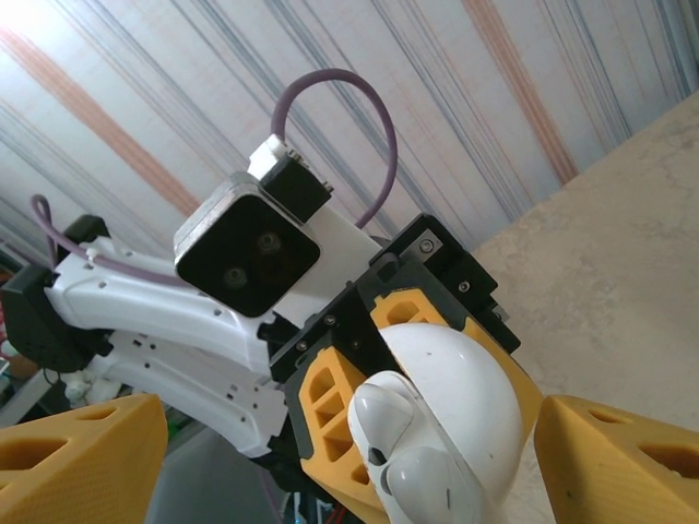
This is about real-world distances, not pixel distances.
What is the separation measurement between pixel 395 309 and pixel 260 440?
36.0 cm

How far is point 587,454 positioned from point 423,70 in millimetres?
649

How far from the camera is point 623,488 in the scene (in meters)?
0.065

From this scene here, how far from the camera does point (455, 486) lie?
0.278ft

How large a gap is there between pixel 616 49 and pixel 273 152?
2.338ft

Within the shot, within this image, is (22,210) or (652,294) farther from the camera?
(22,210)

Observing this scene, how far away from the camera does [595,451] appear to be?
0.072m

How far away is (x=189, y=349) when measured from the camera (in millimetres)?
433

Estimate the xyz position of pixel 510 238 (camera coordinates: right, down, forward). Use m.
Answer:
(0.250, -0.035, 0.668)

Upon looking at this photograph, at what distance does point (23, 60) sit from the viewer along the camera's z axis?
1.878 ft

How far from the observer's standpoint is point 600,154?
72.6 cm

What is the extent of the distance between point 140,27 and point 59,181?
0.866ft

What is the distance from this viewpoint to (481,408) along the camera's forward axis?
8.1 centimetres

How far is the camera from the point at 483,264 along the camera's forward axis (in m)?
0.665

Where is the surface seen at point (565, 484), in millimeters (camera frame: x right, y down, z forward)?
(41, 43, 82)

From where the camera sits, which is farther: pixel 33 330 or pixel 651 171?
pixel 651 171

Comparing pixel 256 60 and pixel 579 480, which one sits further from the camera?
pixel 256 60

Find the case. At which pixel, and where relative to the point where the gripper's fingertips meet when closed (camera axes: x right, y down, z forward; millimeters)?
(464, 409), offset (21, -7, -11)
